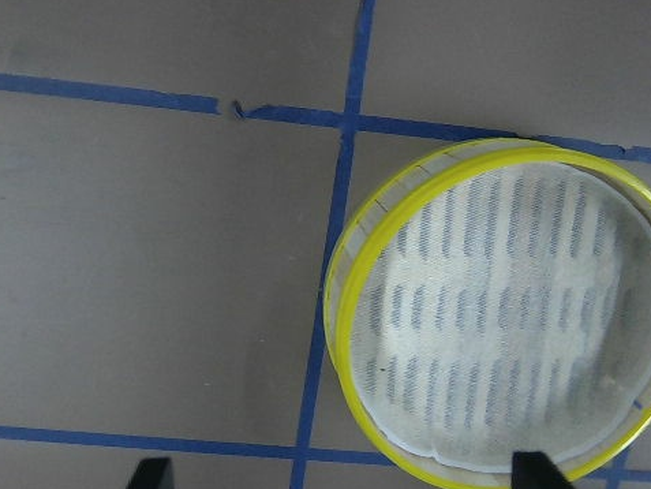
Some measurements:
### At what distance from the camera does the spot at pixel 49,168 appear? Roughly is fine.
15 in.

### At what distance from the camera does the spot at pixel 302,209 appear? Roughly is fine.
16 in.

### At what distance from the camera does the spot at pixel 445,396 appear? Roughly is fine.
17 in.

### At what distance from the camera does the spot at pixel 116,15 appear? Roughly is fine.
15 in.

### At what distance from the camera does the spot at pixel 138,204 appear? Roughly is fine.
16 in.

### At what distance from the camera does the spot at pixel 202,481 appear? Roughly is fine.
18 in.

